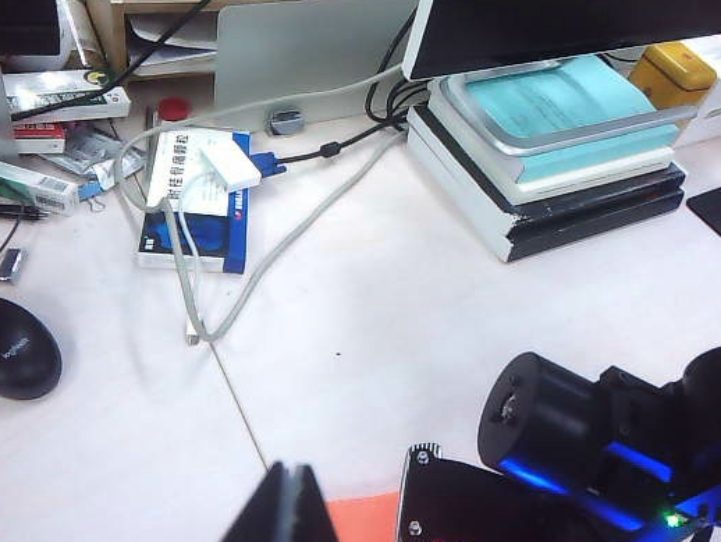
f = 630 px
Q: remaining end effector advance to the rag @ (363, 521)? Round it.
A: That'd be 23 cm.
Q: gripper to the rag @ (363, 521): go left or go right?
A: Looks like right.
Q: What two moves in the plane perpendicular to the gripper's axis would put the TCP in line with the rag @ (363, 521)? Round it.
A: Move 1 cm right and 33 cm down.
